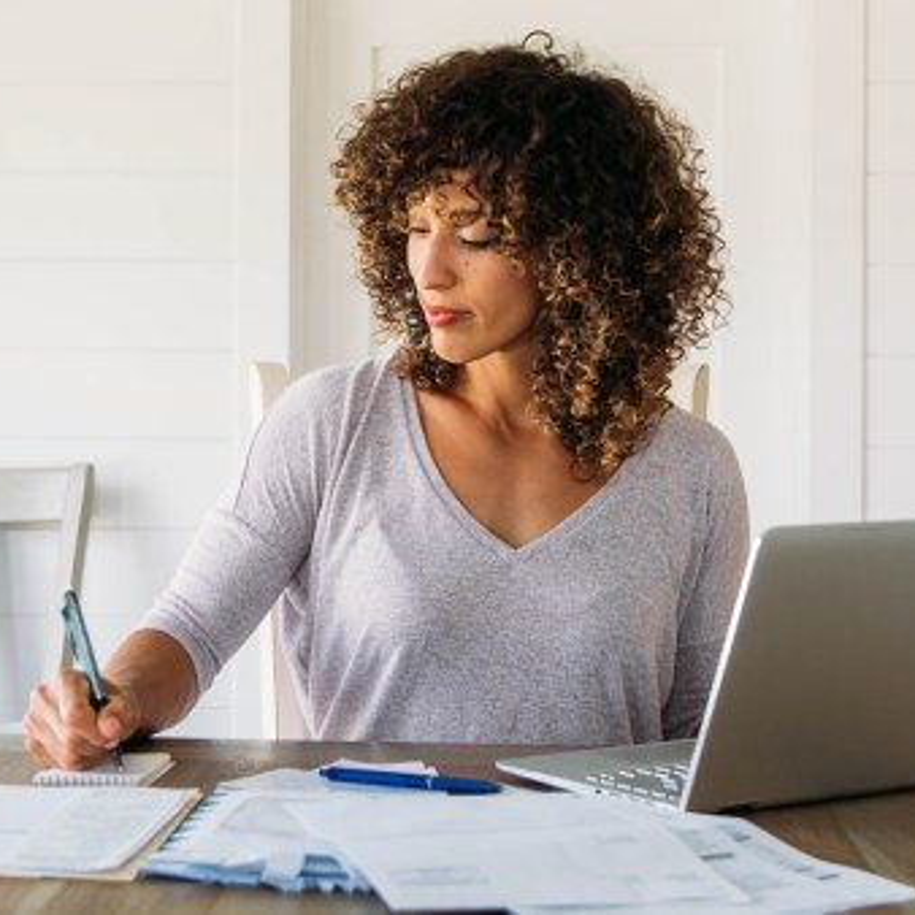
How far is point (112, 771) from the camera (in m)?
1.27
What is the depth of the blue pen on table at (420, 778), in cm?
120.4
